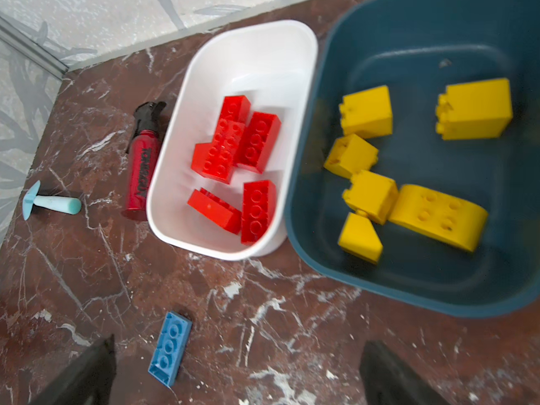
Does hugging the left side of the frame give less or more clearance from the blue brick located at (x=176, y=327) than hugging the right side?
Less

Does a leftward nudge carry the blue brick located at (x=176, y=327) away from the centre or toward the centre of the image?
Away from the centre

